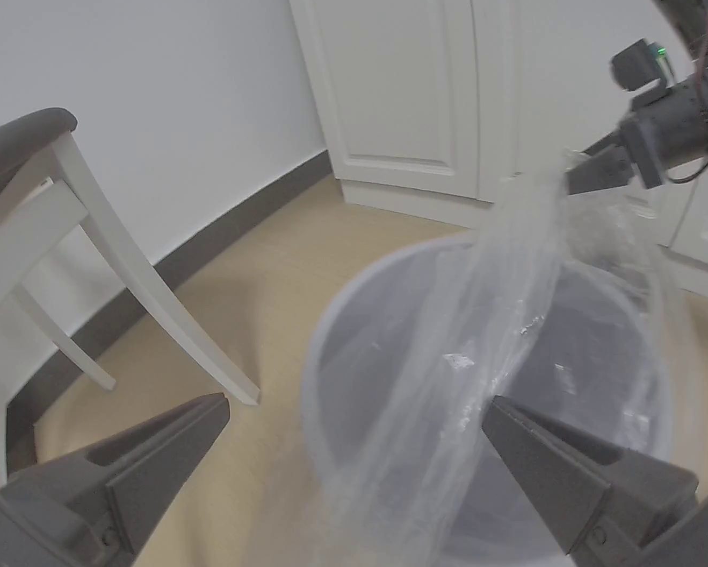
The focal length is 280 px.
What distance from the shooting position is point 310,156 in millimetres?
925

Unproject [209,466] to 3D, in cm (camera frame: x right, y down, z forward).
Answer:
(-21.2, 27.6, 34.5)

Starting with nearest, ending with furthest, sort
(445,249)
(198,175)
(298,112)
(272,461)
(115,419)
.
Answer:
1. (445,249)
2. (272,461)
3. (115,419)
4. (198,175)
5. (298,112)

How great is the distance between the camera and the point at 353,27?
1.352 feet

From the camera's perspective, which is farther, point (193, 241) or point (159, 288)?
point (193, 241)

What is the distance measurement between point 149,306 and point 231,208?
563mm

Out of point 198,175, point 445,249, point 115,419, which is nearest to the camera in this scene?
point 445,249

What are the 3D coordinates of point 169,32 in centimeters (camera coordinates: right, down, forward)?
(-44.0, -58.5, 41.9)

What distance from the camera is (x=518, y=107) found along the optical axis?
1.222 ft

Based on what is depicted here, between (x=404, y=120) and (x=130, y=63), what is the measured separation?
0.63 meters

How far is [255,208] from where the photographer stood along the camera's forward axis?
815mm

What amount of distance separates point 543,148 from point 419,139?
9.73 inches

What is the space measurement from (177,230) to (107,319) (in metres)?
0.29

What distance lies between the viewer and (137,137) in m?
0.48

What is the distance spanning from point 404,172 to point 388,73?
0.723 feet

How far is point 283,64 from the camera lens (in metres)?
0.70

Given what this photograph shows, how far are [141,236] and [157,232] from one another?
4.2 centimetres

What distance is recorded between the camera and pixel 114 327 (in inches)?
21.98

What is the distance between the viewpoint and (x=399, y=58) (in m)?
0.42

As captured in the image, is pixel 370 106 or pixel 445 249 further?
pixel 370 106

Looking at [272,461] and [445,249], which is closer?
[445,249]

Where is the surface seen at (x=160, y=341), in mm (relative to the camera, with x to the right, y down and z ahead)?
(-433, 137, 543)

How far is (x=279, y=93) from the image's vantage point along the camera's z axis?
73.4 centimetres
